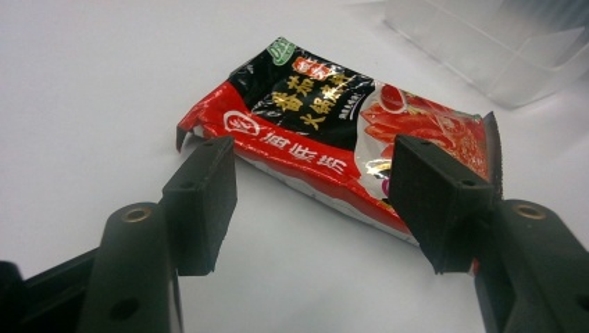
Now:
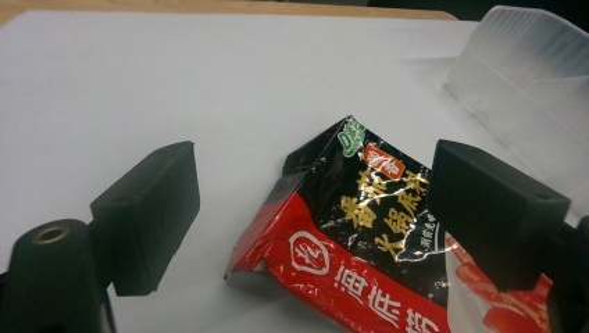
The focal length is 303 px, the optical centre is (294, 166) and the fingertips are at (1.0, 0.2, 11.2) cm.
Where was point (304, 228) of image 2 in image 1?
[237, 109]
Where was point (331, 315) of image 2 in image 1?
[257, 154]
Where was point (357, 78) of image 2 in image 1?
[301, 21]
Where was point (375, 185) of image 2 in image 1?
[304, 84]
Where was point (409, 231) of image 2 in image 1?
[330, 111]
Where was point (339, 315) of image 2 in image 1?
[264, 154]
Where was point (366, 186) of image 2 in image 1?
[295, 85]
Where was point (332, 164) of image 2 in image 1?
[263, 69]
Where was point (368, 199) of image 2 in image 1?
[297, 93]
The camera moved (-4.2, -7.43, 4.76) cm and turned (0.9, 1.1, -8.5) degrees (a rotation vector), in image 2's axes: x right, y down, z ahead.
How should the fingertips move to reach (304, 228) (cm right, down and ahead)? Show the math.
Match in image 1: (237, 109)
Lens distortion: small
Without the rotation = (237, 109) rotated by (-0.9, -1.1, 8.5) degrees = (240, 105)
Parallax in y = 105 - 228 = -123 px
Pixels from centre = 105 - 166 = -61 px
Depth = (focal length * move down - pixels from centre * move ahead) / parallax = (303 * (-7.43) - (-61) * 4.76) / (-123) = (-2251.29 - (-290.36)) / (-123) = -1960.93 / (-123) = 15.9 cm
Right of the camera = (x - centre x) * depth / focal length = (304 - 294) * 15.9 / 303 = 0.5 cm
Down from the camera = (y - centre y) * depth / focal length = (228 - 166) * 15.9 / 303 = 3.3 cm
Offset = (right, down, depth) - fingertips = (0.5, 3.3, 15.9) - (1.0, 0.2, 11.2) = (-0.5, 3.1, 4.7) cm
Between the fingers? no
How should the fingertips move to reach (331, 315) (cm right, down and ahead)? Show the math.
Match in image 1: (257, 154)
Lens distortion: small
Without the rotation = (257, 154) rotated by (-0.9, -1.1, 8.5) degrees = (253, 153)
Parallax in y = 153 - 315 = -162 px
Pixels from centre = 153 - 166 = -13 px
Depth = (focal length * move down - pixels from centre * move ahead) / parallax = (303 * (-7.43) - (-13) * 4.76) / (-162) = (-2251.29 - (-61.88)) / (-162) = -2189.41 / (-162) = 13.5 cm
Right of the camera = (x - centre x) * depth / focal length = (331 - 294) * 13.5 / 303 = 1.6 cm
Down from the camera = (y - centre y) * depth / focal length = (315 - 166) * 13.5 / 303 = 6.6 cm
Offset = (right, down, depth) - fingertips = (1.6, 6.6, 13.5) - (1.0, 0.2, 11.2) = (0.6, 6.4, 2.3) cm
Between the fingers? no
